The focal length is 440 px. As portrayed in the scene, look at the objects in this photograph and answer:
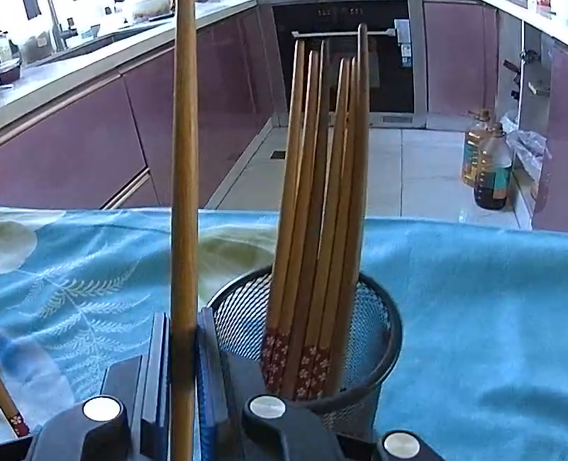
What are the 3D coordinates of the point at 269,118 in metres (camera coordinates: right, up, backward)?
(-0.073, 0.677, -2.603)

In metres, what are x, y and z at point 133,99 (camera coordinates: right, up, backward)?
(-0.441, 0.397, -1.211)

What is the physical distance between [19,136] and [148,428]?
0.92m

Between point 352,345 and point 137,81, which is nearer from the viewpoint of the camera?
point 352,345

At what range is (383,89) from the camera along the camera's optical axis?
2.37m

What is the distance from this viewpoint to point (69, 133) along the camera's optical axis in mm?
948

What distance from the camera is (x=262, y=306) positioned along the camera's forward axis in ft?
0.74

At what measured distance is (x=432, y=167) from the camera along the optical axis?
6.806 feet

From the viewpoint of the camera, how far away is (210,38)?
1768 millimetres

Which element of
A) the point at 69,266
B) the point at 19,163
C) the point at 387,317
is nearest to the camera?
the point at 387,317

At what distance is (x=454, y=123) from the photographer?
7.729 feet

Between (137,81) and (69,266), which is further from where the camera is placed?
(137,81)

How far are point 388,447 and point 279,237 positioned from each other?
0.493 feet

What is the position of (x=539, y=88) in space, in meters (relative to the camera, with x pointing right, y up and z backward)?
(1.020, 0.515, -1.407)

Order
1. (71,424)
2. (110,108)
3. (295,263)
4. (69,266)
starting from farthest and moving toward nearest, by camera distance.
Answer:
(110,108)
(69,266)
(295,263)
(71,424)

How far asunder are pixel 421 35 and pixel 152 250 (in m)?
2.21

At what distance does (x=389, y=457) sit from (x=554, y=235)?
1.195 feet

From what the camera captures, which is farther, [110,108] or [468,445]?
[110,108]

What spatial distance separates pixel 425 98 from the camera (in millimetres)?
2336

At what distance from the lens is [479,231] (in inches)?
14.41

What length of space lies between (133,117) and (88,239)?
35.72 inches

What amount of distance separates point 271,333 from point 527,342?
0.20 m

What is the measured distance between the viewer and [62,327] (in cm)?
32.4
